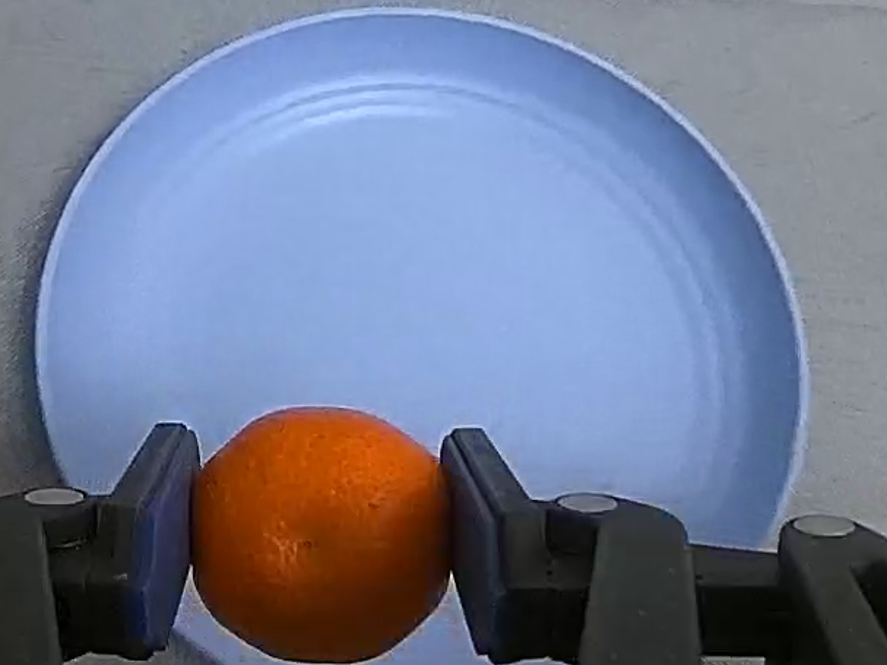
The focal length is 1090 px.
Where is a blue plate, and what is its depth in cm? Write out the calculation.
Position in the image: (417, 218)
Endpoints: (54, 233), (793, 294)
Span in pixels = sqrt((793 - 54)^2 + (294 - 233)^2) = 742 px
Physical span: about 19.8 cm
Depth = focal length * physical span / span in pixels = 1090 * 19.8 / 742 = 29.1 cm
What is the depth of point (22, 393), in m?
0.260
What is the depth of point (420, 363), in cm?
28.2
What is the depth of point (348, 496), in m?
0.127
